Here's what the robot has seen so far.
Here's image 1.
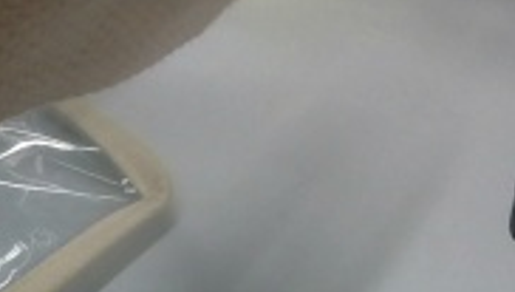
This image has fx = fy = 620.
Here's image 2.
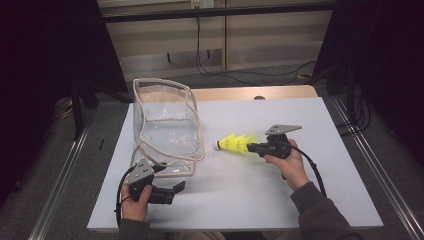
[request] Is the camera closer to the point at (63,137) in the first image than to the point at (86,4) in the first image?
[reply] no
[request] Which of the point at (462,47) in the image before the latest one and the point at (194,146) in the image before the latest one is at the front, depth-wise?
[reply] the point at (194,146) in the image before the latest one
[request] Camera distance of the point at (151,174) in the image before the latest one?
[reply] about 20.0 cm
